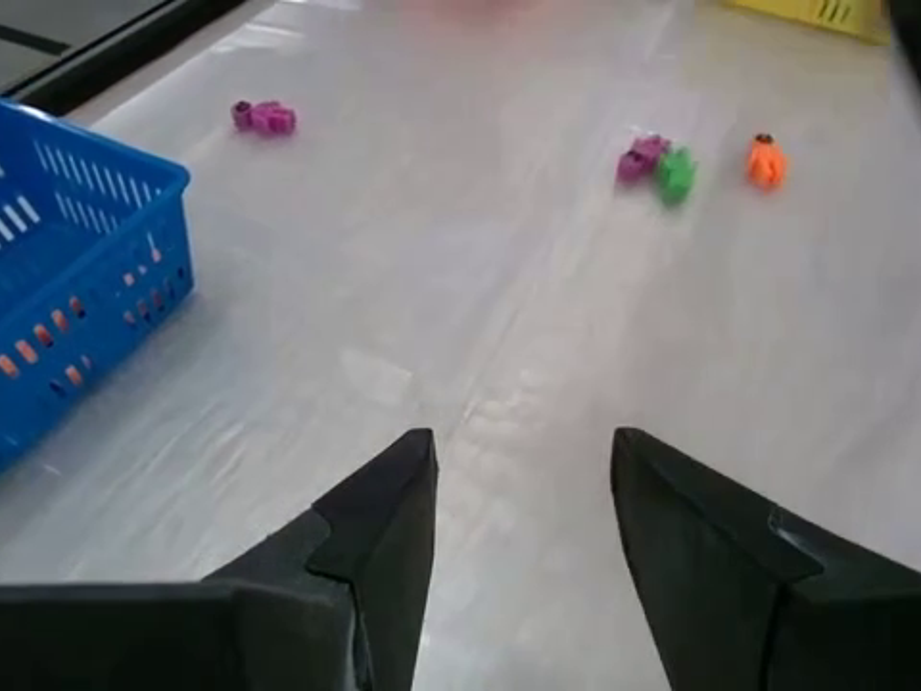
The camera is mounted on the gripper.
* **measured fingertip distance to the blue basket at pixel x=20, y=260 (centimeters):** 25
